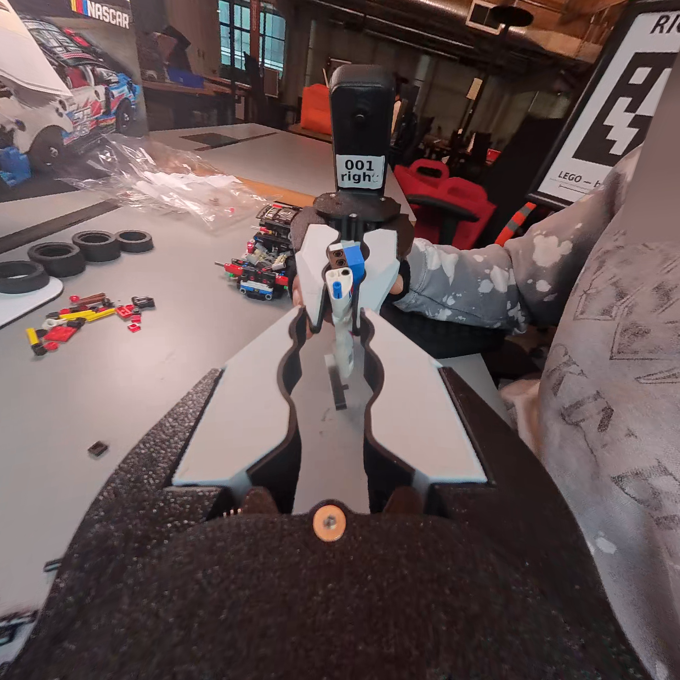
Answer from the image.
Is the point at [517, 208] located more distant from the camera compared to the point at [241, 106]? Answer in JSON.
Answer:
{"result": false}
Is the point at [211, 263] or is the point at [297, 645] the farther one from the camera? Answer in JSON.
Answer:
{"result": "point at [211, 263]"}
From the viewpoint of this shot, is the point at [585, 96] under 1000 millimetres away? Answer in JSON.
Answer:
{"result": true}
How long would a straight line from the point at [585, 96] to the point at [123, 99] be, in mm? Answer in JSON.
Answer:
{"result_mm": 837}
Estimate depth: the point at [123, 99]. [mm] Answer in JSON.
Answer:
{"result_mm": 501}
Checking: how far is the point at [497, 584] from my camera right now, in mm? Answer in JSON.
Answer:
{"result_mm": 45}
